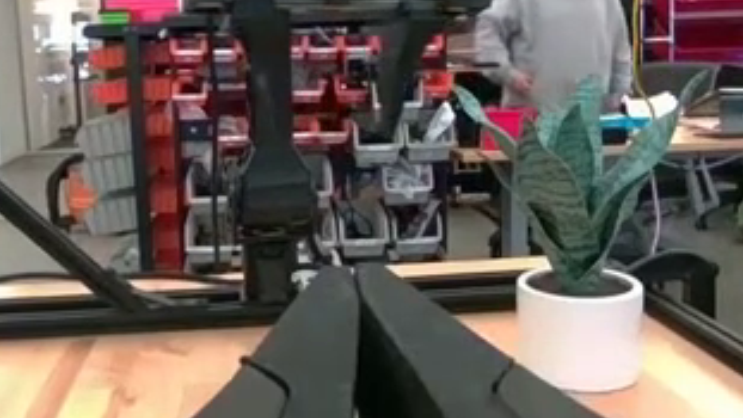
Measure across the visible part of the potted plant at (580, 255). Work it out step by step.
Actual size ≈ 21.8 cm
Edge pixels: (567, 106), (593, 391)
Size in pixels = sqrt((593 - 567)^2 + (391 - 106)^2) = 286 px
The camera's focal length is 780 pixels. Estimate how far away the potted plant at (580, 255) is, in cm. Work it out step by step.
Depth = focal length * actual size / size in pixels = 780 * 21.8 / 286 = 59.5 cm
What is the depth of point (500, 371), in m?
0.07
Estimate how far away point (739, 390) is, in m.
0.58
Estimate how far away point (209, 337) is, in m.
0.74
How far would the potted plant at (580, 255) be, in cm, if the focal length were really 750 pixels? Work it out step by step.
Depth = focal length * actual size / size in pixels = 750 * 21.8 / 286 = 57.2 cm
